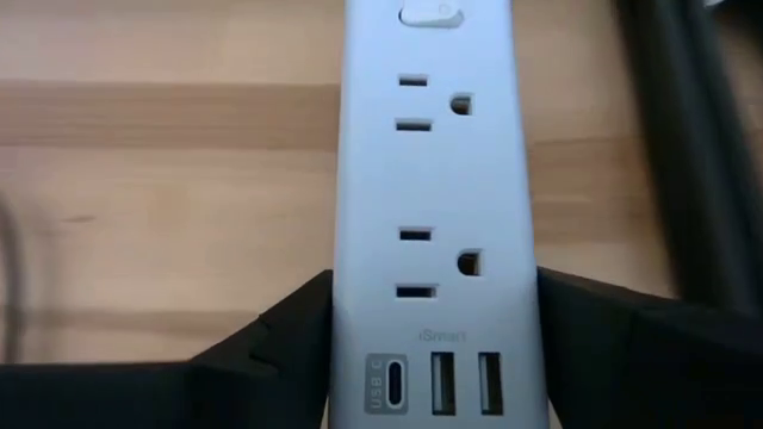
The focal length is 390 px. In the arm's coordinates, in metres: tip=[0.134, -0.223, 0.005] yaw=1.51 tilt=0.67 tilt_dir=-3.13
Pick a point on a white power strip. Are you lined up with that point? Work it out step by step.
White power strip: at (435, 204)
Where the gripper would land, going straight down: (420, 282)
Gap right in the image ≈ 0.003 m
Gap up in the image ≈ 0.013 m
Image right, in the arm's axes = (cos(yaw), sin(yaw)) = (cos(1.51), sin(1.51)) = (0.061, 0.998)
Image up, in the arm's axes = (-sin(yaw), cos(yaw)) = (-0.998, 0.061)
Move = gap right × image right + gap up × image up = 0.003 × (0.061, 0.998) + 0.013 × (-0.998, 0.061) = (-0.013, 0.004) m
New position = tip + move = (0.134, -0.223) + (-0.013, 0.004) = (0.121, -0.219) m
Distance to move = √((-0.013)² + 0.004²) = 0.014 m
Lined up (within 0.02 m)? 0.014 < 0.02, so yes
